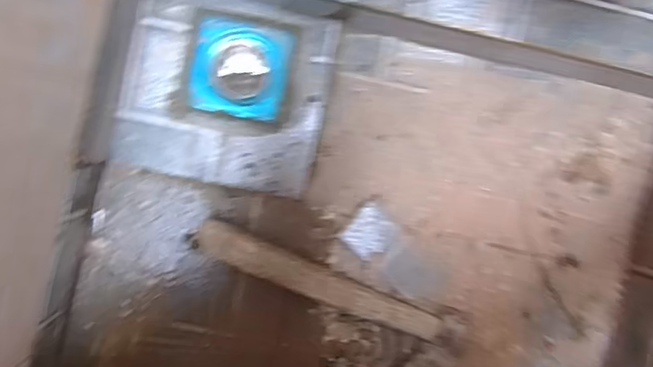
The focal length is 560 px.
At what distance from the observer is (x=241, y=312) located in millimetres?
613

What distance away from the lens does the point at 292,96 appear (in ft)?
1.997

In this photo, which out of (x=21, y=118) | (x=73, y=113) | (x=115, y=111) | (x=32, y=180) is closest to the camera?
(x=21, y=118)

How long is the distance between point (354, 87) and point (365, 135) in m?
0.053

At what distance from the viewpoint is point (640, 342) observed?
58.9 cm

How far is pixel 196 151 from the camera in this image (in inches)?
23.69

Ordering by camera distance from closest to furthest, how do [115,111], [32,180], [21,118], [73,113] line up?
[21,118]
[32,180]
[73,113]
[115,111]

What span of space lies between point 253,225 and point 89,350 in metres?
0.218

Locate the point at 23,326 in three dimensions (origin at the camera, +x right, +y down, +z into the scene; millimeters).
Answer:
(-250, 118, 461)

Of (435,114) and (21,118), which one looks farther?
(435,114)

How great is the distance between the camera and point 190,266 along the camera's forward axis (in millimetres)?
601

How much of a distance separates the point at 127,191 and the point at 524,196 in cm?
43.8

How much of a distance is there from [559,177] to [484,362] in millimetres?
227

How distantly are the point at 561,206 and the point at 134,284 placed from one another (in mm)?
480

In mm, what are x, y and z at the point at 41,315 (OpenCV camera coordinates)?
(-254, 118, 498)

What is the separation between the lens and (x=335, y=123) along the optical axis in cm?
61.1

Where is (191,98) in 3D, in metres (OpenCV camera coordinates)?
(-0.145, -0.091, 0.600)

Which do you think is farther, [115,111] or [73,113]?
[115,111]

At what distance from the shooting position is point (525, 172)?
629 mm

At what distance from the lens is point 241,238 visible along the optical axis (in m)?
0.559

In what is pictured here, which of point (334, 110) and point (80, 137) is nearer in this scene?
point (80, 137)

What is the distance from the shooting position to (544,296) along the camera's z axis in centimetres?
63.6

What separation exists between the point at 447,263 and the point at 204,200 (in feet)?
0.911
